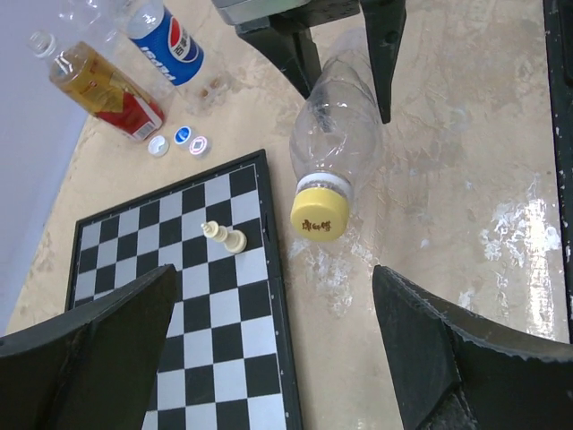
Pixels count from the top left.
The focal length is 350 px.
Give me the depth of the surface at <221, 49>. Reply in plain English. The distance from the camera to the surface at <221, 49> comes out to 54.8 cm.
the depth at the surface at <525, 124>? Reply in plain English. The surface at <525, 124> sits 33.1 cm from the camera.
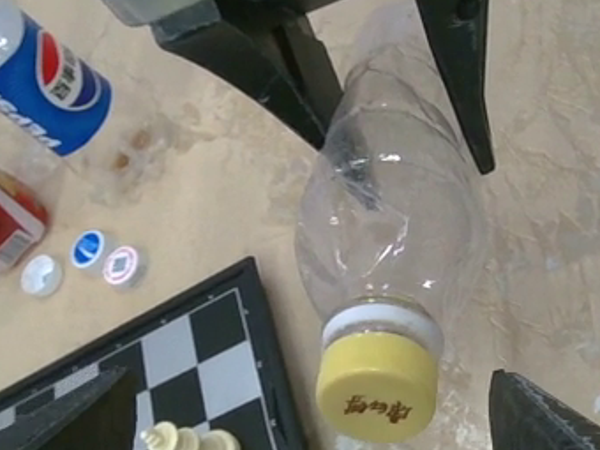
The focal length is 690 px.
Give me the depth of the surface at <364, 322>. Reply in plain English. The distance from the camera to the surface at <364, 322> comes out to 16.5 cm.
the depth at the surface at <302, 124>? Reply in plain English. The surface at <302, 124> sits 23.8 cm from the camera.
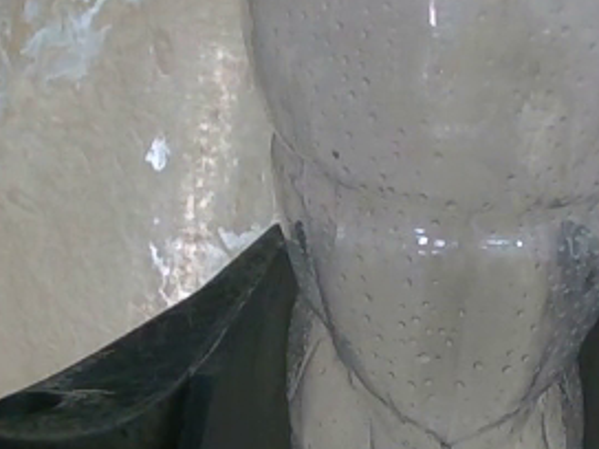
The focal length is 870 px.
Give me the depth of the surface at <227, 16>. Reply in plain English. The distance from the camera to the surface at <227, 16> comes out to 26.1 cm.
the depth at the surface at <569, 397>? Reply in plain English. The surface at <569, 397> sits 10.4 cm from the camera.
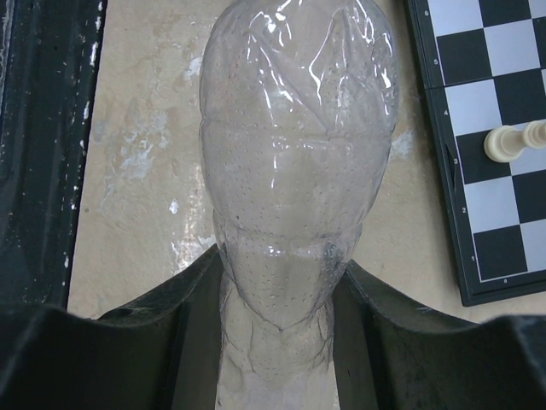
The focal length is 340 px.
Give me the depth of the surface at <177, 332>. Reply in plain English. The distance from the camera to the surface at <177, 332> comes out to 7.3 cm.
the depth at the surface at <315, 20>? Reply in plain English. The surface at <315, 20> sits 7.5 cm from the camera.
